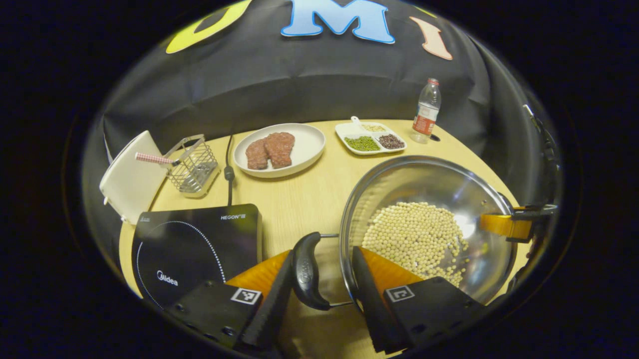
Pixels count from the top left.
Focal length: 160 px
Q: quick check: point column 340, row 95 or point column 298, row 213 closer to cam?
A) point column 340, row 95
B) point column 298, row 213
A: B
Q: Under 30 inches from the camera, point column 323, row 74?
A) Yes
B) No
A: A
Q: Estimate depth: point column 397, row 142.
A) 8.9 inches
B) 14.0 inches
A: B
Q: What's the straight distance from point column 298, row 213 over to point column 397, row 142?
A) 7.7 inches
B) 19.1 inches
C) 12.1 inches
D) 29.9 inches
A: C
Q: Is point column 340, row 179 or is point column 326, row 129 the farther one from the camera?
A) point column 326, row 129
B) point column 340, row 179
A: A
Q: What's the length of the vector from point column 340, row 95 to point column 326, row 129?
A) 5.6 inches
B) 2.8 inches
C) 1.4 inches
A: A
